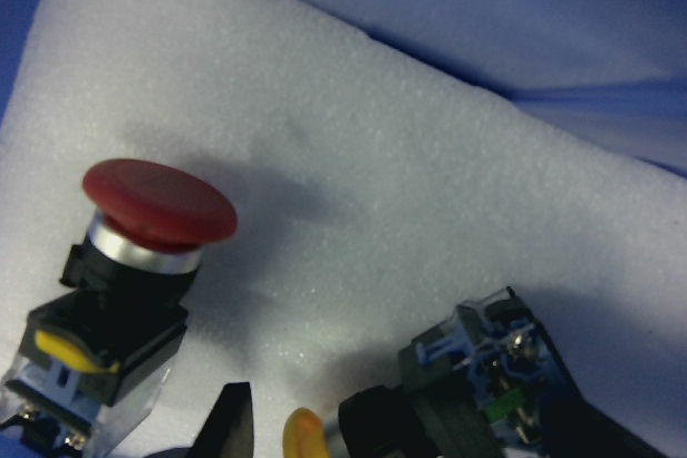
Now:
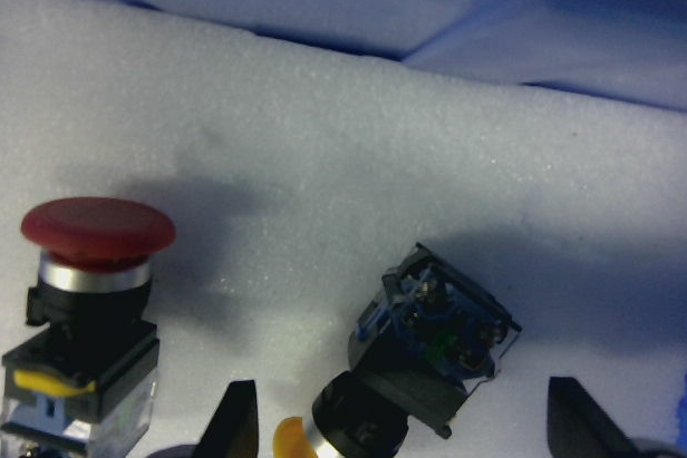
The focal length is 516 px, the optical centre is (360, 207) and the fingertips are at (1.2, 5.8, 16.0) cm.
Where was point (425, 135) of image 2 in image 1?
[519, 185]
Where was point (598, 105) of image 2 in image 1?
out of view
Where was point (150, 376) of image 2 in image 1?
[168, 362]
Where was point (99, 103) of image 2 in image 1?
[189, 67]
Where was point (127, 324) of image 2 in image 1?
[164, 308]
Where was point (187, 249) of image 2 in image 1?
[240, 240]
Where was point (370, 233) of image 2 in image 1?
[433, 272]
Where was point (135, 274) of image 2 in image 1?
[185, 260]
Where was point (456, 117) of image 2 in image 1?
[557, 174]
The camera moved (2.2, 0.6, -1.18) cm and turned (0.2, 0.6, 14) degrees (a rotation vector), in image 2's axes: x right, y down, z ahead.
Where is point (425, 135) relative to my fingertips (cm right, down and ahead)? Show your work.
In image 1: (519, 185)
Lens distortion: small
Without the rotation = (519, 185) rotated by (-0.2, -0.6, -14) degrees = (503, 150)
Shift in x = 503 - 425 = 78 px
Pixels from centre = 503 - 360 = 143 px
Depth = (focal length * move right - pixels from centre * move ahead) / shift = (516 * 2.2 - 143 * (-1.18)) / 78 = (1135.2 - (-168.74)) / 78 = 1303.94 / 78 = 16.7 cm
Right of the camera = (x - centre x) * depth / focal length = (425 - 360) * 16.7 / 516 = 2.1 cm
Down from the camera = (y - centre y) * depth / focal length = (135 - 207) * 16.7 / 516 = -2.3 cm
From the fingertips = (right, down, depth) - fingertips = (2.1, -2.3, 16.7) - (1.2, 5.8, 16.0) = (0.9, -8.1, 0.7) cm
Between the fingers? no
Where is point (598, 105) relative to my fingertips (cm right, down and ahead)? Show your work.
In image 1: out of view, so can't triangulate
Estimated depth: about 16.3 cm
Right of the camera = (x - centre x) * depth / focal length = (598 - 360) * 16.3 / 516 = 7.5 cm
Down from the camera = (y - centre y) * depth / focal length = (105 - 207) * 16.3 / 516 = -3.2 cm
From the fingertips = (right, down, depth) - fingertips = (7.5, -3.2, 16.3) - (1.2, 5.8, 16.0) = (6.3, -9.0, 0.3) cm
Between the fingers? no
